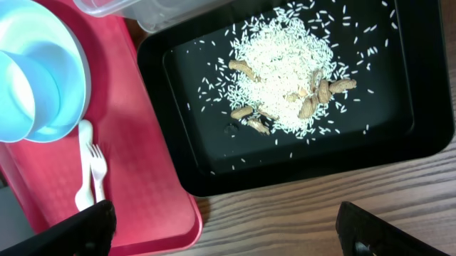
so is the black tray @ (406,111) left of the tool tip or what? nope
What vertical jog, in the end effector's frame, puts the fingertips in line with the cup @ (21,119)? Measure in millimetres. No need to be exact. down: 57 mm
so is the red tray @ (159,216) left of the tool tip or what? yep
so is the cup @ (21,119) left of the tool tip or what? yep
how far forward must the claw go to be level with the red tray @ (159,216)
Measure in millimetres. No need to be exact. 175 mm
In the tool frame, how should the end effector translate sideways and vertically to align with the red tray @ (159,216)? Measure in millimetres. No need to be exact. left: 97 mm, down: 182 mm
